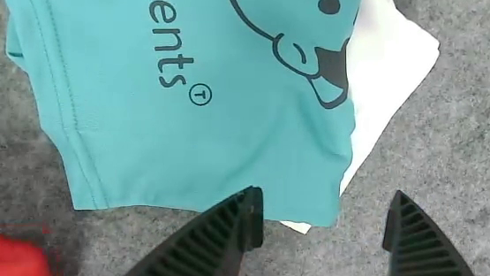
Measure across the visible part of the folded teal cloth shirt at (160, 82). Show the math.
True size ≈ 15.3 cm
Edge pixels: (29, 76), (347, 92)
Apparent size = √((347 - 29)² + (92 - 76)²) = 318 px
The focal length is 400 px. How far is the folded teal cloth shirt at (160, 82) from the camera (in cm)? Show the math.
Distance = focal length × true size / apparent size = 400 × 15.3 / 318 = 19.2 cm
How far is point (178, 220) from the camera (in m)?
0.266
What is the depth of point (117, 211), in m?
0.264
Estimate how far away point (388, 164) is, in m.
0.263
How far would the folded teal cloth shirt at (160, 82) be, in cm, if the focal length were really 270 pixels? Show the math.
Distance = focal length × true size / apparent size = 270 × 15.3 / 318 = 13.0 cm
